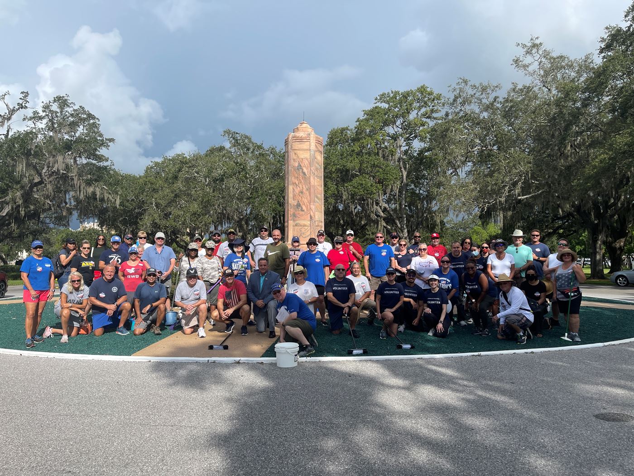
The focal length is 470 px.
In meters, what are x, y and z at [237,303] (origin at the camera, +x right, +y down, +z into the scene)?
(-1.37, 1.12, 8.05)

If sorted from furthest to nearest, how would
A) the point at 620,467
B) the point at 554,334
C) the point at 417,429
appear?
the point at 554,334
the point at 417,429
the point at 620,467

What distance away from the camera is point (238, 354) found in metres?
6.63

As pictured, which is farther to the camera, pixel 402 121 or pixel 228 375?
pixel 402 121

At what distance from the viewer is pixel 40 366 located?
6.06 m

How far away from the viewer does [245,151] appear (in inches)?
1547

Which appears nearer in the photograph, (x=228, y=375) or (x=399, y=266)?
(x=228, y=375)

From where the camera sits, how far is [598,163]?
18.9 metres

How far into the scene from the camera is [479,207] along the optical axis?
25594 mm

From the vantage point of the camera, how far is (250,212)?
34.2 meters

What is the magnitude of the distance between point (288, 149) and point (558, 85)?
18.4 m

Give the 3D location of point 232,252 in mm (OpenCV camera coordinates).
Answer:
(-1609, 282, 8984)

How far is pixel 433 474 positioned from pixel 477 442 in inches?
25.4

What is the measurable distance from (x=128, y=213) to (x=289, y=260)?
28.6 meters

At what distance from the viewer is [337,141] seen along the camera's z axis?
33.3 metres

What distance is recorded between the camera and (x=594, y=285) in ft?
67.1

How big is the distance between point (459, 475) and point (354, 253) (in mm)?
6862

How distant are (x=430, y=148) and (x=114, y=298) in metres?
27.5

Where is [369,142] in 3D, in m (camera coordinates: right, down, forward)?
(3.59, -6.52, 31.94)

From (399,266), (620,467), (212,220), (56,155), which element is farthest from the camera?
(212,220)

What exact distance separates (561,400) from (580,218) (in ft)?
82.6

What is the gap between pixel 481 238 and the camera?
7331 centimetres

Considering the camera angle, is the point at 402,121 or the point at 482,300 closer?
the point at 482,300
